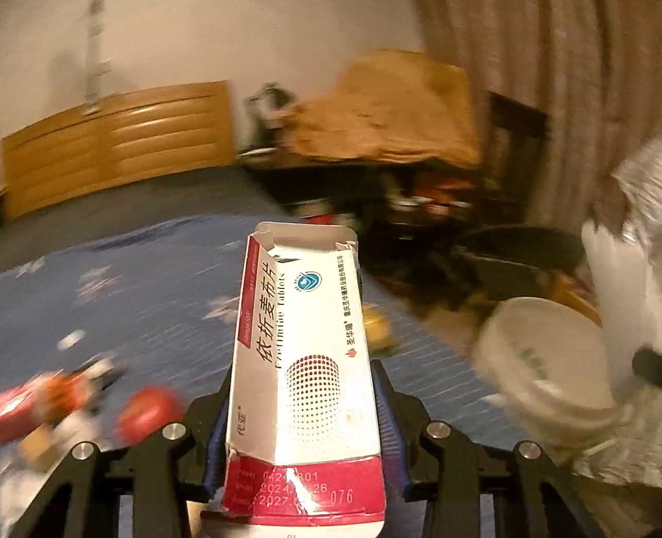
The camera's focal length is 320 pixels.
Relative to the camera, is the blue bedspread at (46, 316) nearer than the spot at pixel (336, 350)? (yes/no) no
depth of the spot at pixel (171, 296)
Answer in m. 0.50
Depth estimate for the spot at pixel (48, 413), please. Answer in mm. 217
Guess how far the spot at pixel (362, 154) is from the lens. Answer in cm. 138
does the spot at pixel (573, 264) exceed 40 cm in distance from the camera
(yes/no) yes
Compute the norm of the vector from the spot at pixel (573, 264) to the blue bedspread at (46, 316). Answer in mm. 1416
